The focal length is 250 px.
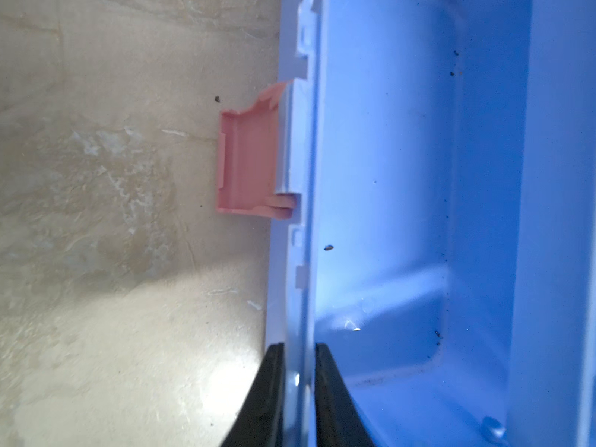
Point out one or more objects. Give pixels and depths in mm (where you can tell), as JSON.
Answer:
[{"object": "mottled beige bench", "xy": [71, 231], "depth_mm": 121}, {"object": "tool kit", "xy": [401, 155], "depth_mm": 167}, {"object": "pink latch", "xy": [250, 162]}]

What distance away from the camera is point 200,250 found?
13.9 cm

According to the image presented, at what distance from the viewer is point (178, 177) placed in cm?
13.3

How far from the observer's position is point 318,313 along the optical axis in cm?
16.1

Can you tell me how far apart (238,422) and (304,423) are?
0.092 feet

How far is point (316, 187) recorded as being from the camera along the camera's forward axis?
0.079 m

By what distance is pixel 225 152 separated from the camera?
0.138 m

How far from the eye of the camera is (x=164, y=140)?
13.0 centimetres

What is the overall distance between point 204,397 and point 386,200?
0.155 metres

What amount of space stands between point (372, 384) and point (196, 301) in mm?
129

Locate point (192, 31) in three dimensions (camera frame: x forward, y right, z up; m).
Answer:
(0.131, -0.056, 0.096)

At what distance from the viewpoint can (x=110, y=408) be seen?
0.427 ft

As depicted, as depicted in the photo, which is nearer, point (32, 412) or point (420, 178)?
point (32, 412)

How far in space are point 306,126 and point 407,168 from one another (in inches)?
4.63

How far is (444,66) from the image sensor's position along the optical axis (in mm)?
173

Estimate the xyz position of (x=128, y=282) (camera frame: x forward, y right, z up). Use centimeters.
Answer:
(12.9, -8.7, -2.8)

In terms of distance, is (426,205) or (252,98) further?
(426,205)
